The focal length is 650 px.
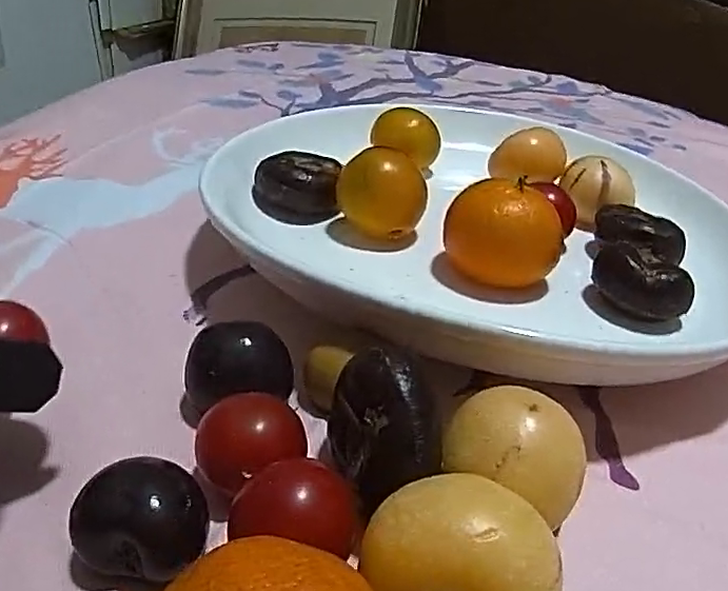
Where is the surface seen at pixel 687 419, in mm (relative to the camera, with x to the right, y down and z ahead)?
(115, 36, 206)

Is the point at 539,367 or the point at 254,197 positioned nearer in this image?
the point at 539,367

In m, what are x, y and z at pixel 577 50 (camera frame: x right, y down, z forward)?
(0.465, -0.555, 1.295)

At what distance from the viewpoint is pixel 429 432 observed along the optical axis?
0.143 m

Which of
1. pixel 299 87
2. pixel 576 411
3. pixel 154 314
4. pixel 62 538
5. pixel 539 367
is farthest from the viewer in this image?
pixel 299 87

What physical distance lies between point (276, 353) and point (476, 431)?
2.67 inches

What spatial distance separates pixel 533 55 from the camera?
1341 millimetres

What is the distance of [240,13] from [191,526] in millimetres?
1621

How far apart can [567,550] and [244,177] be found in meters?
0.214

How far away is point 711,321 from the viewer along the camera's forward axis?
0.236m

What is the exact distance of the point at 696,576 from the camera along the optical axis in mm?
150

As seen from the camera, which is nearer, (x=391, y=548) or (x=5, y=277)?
(x=391, y=548)

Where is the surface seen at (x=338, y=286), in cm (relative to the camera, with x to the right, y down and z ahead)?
(-0.7, -0.3, 18.4)

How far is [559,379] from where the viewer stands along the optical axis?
18.5cm

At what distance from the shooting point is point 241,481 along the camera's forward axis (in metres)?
0.151

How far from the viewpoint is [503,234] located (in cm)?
23.3

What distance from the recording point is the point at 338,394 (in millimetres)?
159

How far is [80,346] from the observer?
0.220m

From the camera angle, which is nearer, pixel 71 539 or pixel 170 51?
pixel 71 539

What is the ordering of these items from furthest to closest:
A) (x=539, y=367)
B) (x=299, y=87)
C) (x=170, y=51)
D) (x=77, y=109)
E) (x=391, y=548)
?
(x=170, y=51), (x=299, y=87), (x=77, y=109), (x=539, y=367), (x=391, y=548)

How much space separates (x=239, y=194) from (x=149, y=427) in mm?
130

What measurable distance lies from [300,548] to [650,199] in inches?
11.77

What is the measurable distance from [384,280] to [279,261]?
0.201 ft
